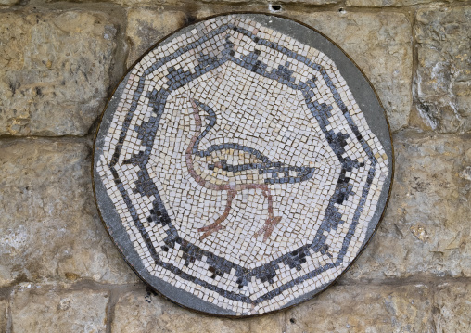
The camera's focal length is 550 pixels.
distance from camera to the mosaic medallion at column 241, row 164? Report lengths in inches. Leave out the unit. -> 43.5
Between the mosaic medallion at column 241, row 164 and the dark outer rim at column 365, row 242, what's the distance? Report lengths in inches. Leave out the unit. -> 11.5
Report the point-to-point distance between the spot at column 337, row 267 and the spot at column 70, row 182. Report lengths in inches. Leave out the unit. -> 22.3
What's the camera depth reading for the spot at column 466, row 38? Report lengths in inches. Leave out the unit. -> 44.1
